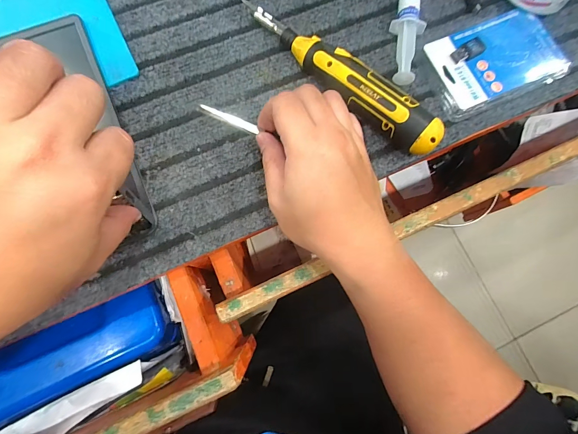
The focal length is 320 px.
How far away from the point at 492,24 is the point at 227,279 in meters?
0.374

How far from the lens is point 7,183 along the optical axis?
133 millimetres

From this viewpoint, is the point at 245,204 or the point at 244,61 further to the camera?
the point at 244,61

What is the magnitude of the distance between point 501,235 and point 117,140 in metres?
1.276

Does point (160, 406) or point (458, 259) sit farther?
point (458, 259)

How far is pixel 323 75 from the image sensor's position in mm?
300

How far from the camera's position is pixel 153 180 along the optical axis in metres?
0.295

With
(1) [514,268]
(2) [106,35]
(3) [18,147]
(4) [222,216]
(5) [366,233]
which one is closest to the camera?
(3) [18,147]

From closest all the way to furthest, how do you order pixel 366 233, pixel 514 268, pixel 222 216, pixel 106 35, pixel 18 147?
pixel 18 147 < pixel 366 233 < pixel 222 216 < pixel 106 35 < pixel 514 268

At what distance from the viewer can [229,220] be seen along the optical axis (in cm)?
29.0

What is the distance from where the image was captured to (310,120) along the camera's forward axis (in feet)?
0.785

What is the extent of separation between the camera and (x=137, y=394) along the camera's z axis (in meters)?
0.322

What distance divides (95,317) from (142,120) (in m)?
0.199

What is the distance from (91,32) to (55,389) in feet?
1.140

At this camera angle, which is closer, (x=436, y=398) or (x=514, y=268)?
(x=436, y=398)

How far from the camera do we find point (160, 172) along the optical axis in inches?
11.71

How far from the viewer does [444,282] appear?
1019mm

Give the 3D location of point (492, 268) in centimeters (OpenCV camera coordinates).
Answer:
(74.0, 18.6, 116.3)

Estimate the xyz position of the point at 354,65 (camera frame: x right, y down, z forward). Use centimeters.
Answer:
(5.9, -13.5, 28.6)

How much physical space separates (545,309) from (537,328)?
0.071 m

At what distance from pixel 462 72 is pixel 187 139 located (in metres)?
0.277

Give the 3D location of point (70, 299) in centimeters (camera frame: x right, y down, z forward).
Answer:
(-18.3, 6.9, 27.4)

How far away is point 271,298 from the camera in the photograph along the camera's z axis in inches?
10.94
